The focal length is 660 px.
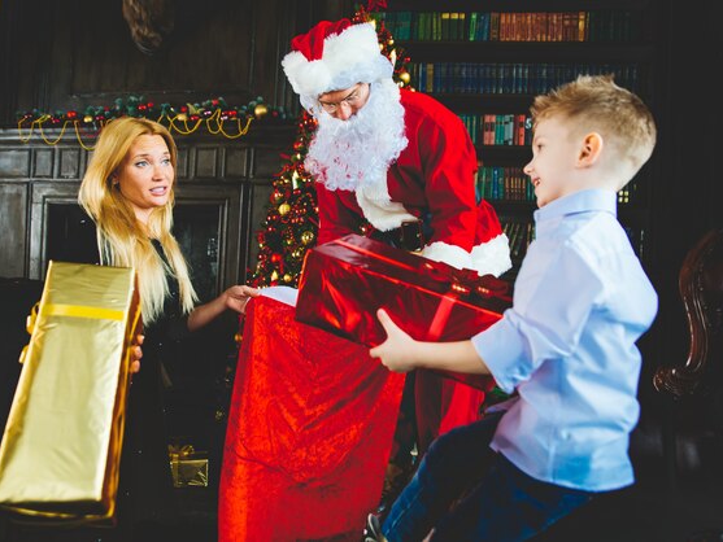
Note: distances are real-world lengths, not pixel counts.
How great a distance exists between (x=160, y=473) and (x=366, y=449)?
576 mm

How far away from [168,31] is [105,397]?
348 cm

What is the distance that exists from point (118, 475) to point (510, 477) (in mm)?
994

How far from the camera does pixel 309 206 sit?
3533mm

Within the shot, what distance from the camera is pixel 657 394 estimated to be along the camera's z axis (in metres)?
1.57

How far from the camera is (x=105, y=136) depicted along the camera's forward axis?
206 cm

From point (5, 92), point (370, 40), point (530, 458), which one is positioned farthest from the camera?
point (5, 92)

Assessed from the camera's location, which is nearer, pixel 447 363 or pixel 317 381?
pixel 447 363

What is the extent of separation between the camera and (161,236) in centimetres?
210

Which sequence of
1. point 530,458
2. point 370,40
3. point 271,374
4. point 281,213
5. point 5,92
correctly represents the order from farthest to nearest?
point 5,92, point 281,213, point 370,40, point 271,374, point 530,458

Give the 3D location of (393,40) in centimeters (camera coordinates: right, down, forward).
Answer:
(19, -137, 390)

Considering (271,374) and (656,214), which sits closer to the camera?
(271,374)

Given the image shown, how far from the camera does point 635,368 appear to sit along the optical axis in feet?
3.22

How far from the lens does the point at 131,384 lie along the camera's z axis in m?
1.72

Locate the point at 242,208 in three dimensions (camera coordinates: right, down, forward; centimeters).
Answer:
(-74, -39, 408)

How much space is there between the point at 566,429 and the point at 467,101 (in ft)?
10.8

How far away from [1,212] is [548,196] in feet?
14.3

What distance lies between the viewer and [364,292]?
1.13 meters

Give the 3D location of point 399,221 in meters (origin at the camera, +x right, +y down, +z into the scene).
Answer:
(0.13, -0.17, 2.20)

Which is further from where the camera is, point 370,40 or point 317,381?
point 370,40

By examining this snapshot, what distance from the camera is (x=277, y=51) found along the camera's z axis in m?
4.29

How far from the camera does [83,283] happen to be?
1.47 m

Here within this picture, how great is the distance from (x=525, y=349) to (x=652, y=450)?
729mm
